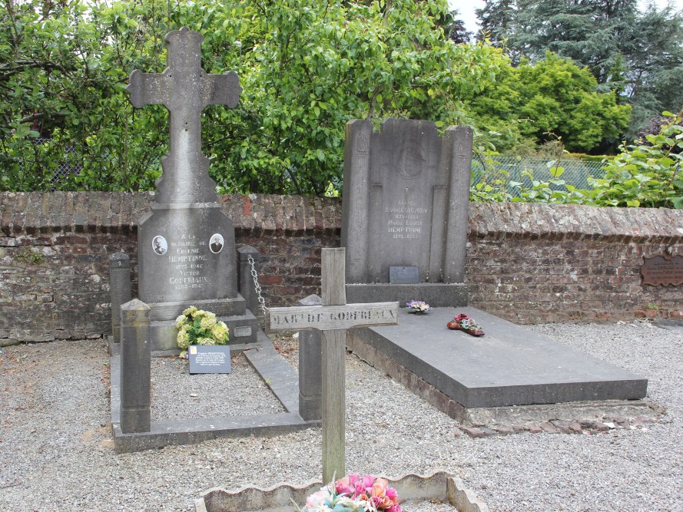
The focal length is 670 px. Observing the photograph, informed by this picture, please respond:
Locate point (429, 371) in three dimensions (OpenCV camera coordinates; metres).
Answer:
(0.74, 0.96, 5.64)

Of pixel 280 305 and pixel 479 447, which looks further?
pixel 280 305

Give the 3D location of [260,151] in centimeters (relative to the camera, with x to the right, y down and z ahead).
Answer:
(-103, -132, 846)

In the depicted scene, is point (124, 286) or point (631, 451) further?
point (124, 286)

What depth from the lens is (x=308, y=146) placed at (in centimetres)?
863

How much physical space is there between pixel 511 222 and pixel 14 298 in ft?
19.7

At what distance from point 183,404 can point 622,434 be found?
3387 millimetres

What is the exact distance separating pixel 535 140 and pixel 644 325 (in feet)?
55.1

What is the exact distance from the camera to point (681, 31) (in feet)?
103

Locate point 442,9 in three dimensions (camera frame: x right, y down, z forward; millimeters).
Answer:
(1275, -3127, 8568)

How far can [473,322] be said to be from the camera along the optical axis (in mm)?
6799

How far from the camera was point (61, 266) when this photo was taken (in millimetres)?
7319

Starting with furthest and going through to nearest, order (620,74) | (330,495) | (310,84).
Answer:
(620,74) → (310,84) → (330,495)

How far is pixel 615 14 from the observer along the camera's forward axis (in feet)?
105

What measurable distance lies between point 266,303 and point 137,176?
2.35 meters

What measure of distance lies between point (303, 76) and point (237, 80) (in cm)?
154

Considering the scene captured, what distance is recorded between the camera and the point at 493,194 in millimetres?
10443

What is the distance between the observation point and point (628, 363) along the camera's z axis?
285 inches

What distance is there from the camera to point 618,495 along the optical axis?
13.3 ft

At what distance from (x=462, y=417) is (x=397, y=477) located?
1.87 metres

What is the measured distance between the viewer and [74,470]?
13.8 ft

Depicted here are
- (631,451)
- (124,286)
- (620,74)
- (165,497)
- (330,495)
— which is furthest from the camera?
(620,74)

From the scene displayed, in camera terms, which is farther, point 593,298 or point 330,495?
point 593,298
